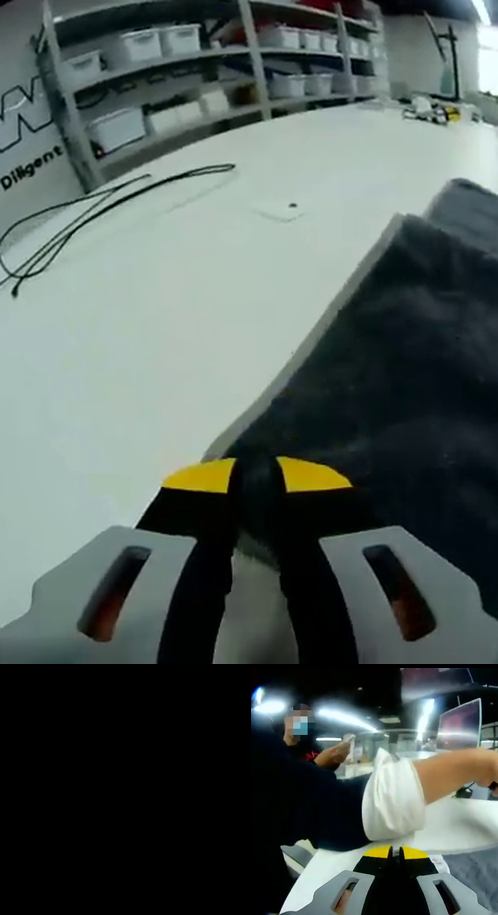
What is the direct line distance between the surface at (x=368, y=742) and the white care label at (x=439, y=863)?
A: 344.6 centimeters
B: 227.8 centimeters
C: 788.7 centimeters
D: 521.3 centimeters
D

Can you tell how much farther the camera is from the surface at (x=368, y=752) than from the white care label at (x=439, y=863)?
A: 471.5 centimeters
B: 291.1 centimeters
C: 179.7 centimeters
A

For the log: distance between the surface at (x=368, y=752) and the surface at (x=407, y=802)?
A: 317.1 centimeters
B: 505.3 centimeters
B

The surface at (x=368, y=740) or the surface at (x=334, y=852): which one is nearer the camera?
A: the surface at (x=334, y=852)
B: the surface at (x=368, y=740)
A

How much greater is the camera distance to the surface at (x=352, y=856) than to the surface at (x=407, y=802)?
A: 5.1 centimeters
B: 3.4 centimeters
B

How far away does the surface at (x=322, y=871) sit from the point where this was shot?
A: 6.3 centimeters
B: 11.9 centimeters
B

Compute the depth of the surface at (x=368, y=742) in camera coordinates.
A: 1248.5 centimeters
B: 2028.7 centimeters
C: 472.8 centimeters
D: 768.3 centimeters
C

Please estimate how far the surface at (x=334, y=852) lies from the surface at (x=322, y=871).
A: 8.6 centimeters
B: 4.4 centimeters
B

